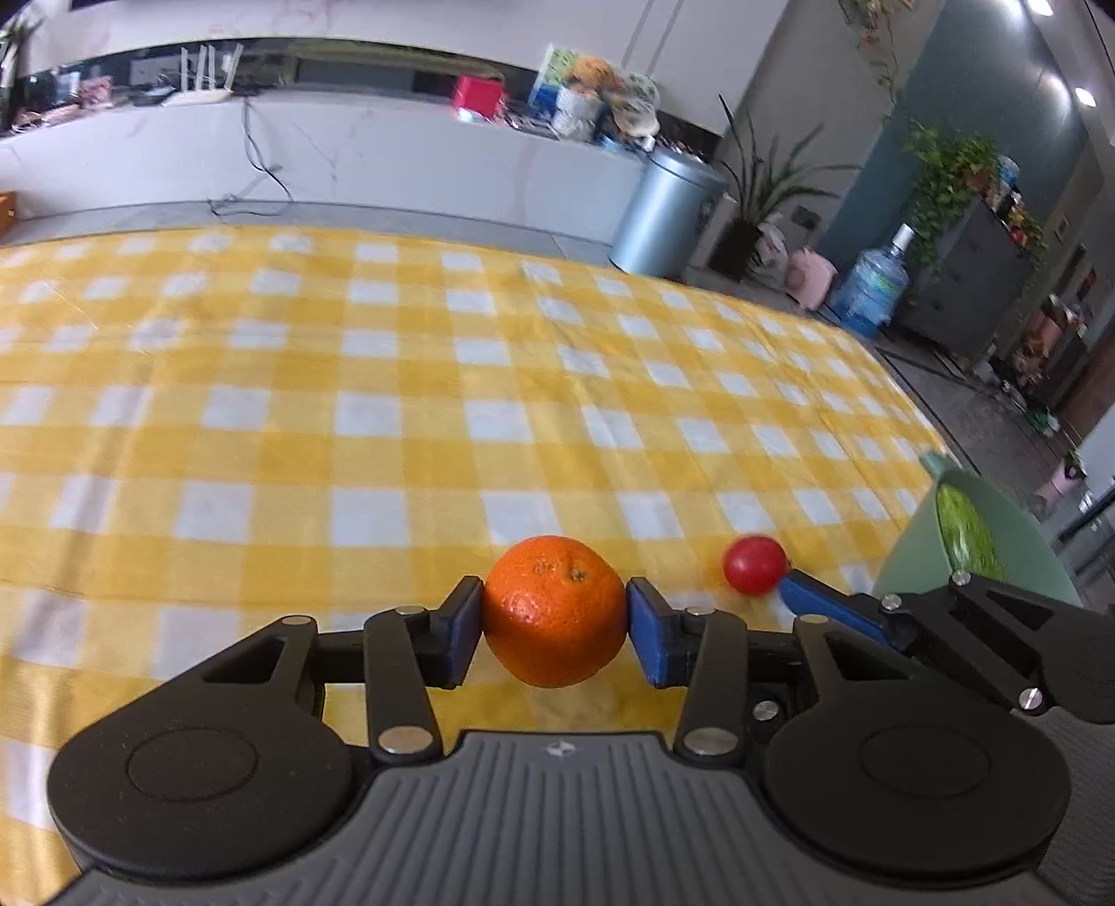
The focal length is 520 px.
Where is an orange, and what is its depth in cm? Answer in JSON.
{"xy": [554, 610], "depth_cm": 12.7}
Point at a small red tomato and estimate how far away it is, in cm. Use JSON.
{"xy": [754, 563], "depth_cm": 21.4}
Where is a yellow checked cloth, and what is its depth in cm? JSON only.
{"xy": [418, 391], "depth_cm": 24.7}
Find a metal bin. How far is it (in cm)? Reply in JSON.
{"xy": [665, 213], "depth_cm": 136.4}
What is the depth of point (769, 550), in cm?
21.7
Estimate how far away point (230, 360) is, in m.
0.218
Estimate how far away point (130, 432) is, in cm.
16.9
